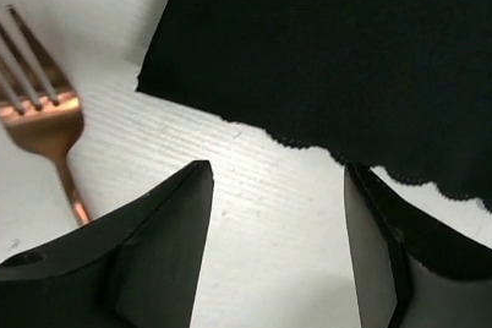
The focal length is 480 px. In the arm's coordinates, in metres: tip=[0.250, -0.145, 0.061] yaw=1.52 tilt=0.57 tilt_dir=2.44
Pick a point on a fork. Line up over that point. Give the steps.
Fork: at (43, 120)
Spot straight below the gripper: (241, 106)
Offset right in the picture ~ -0.072 m
Offset up in the picture ~ 0.005 m (as if seen from straight overhead; perspective puts the point's pixel below the landing spot)
Picture right, in the arm's axes = (cos(yaw), sin(yaw)) = (cos(1.52), sin(1.52)) = (0.051, 0.999)
Picture up, in the arm's axes = (-sin(yaw), cos(yaw)) = (-0.999, 0.051)
Move = offset right * picture right + offset up * picture up = -0.072 * (0.051, 0.999) + 0.005 * (-0.999, 0.051) = (-0.009, -0.072) m
Target = tip + move = (0.250, -0.145) + (-0.009, -0.072) = (0.241, -0.217) m
Distance to move = sqrt((-0.009)**2 + (-0.072)**2) = 0.073 m
Lined up before the move (within 0.02 m)? 0.073 >= 0.02, so no
